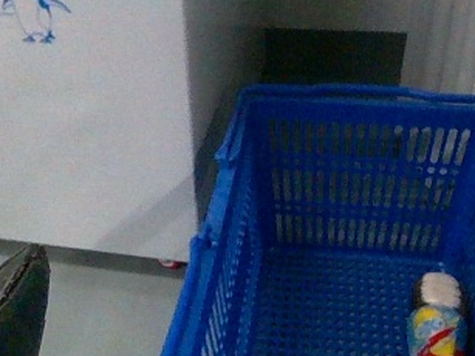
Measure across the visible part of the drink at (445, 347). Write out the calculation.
Real size ≈ 5.4 cm
Endpoints: (410, 347), (464, 347)
Size in pixels = 464 - 410 = 54 px
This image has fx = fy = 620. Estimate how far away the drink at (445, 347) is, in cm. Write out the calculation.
Distance = focal length × real size / size in pixels = 620 × 5.4 / 54 = 62.0 cm
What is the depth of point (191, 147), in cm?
64.6
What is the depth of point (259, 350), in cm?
69.6
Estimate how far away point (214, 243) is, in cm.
54.0
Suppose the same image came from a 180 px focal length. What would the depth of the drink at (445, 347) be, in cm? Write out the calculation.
Distance = focal length × real size / size in pixels = 180 × 5.4 / 54 = 18.0 cm
